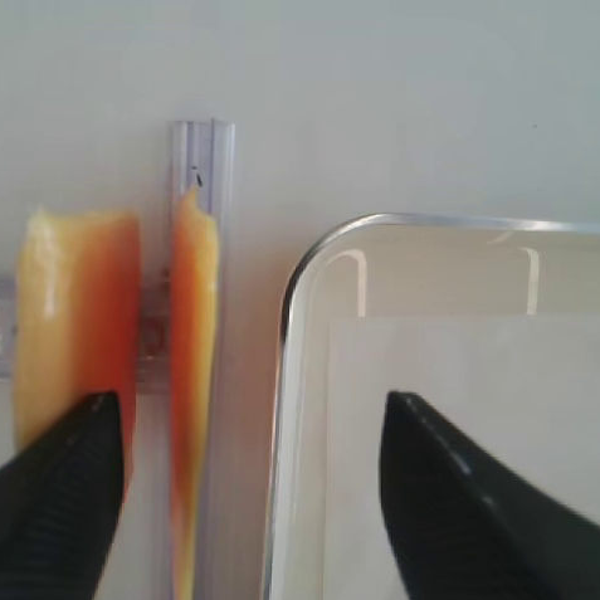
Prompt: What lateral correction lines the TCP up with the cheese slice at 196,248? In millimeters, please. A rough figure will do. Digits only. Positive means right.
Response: -10

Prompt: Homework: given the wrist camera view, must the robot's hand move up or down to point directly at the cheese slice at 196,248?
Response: up

